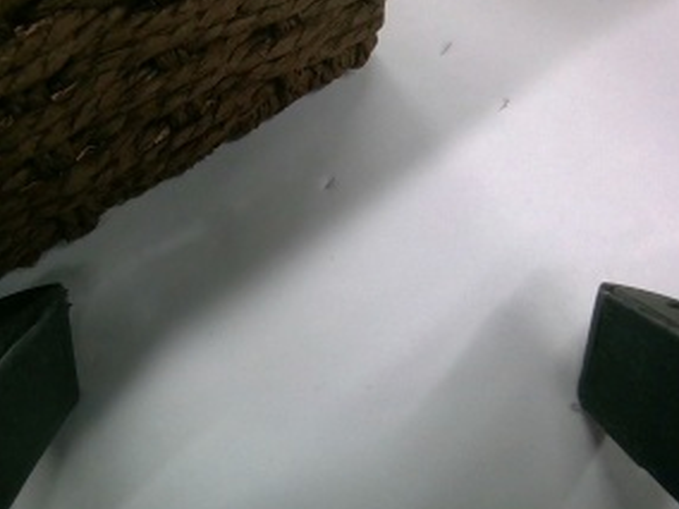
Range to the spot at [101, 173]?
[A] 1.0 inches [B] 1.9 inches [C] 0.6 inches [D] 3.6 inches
[D] 3.6 inches
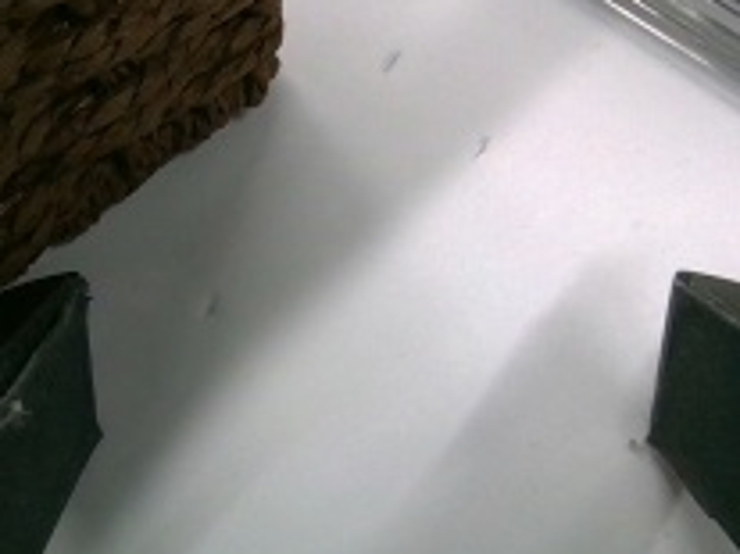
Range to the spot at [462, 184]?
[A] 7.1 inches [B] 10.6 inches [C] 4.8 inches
[C] 4.8 inches
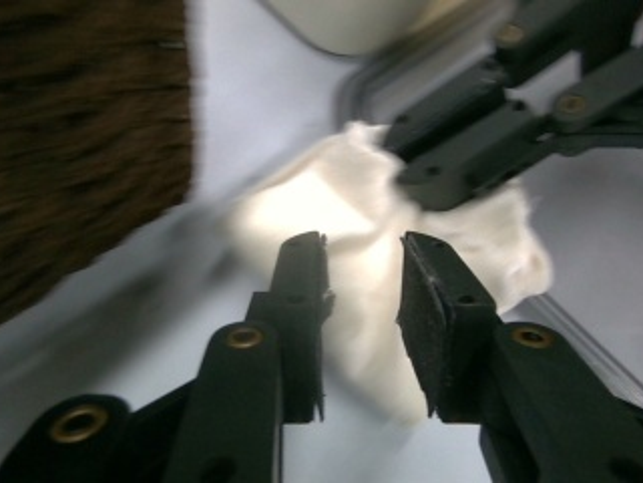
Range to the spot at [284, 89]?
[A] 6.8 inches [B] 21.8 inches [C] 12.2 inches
[A] 6.8 inches
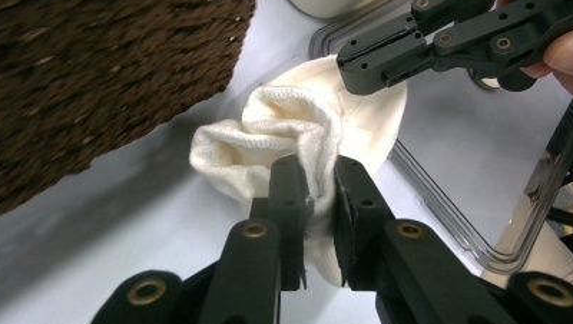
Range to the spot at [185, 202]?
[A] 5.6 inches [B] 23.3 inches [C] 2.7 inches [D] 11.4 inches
[A] 5.6 inches
